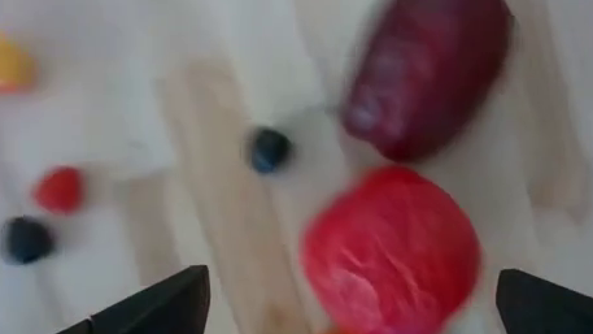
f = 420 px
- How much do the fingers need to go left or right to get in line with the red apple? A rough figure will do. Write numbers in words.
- nineteen millimetres to the right
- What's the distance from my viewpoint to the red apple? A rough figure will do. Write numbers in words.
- one hundred sixty-three millimetres
